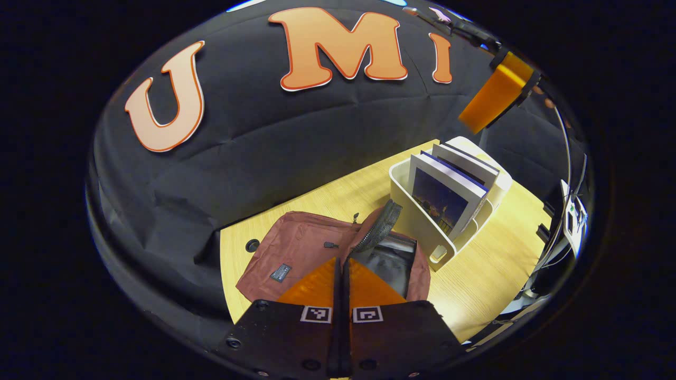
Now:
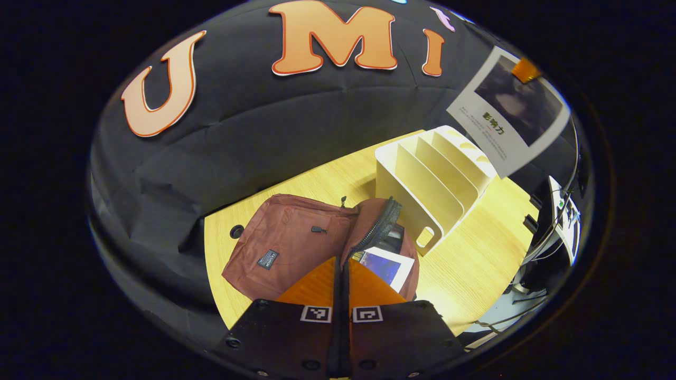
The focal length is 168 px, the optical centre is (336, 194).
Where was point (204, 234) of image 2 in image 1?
[219, 246]
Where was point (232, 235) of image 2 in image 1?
[248, 249]
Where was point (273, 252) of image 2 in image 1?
[286, 266]
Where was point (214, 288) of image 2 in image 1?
[229, 299]
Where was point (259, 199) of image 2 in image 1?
[274, 214]
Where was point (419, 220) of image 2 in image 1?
[432, 237]
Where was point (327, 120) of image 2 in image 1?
[340, 135]
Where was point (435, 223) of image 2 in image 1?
[448, 241]
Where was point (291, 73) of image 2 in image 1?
[301, 88]
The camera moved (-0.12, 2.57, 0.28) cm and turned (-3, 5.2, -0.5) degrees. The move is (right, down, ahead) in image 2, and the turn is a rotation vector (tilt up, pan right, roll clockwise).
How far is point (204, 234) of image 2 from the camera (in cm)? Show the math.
In image 1: (219, 246)
Lens distortion: too large to triangulate
Depth by eye ≈ 42.0 cm
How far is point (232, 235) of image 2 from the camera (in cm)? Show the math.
In image 1: (248, 249)
Lens distortion: too large to triangulate
Depth by eye ≈ 41.3 cm
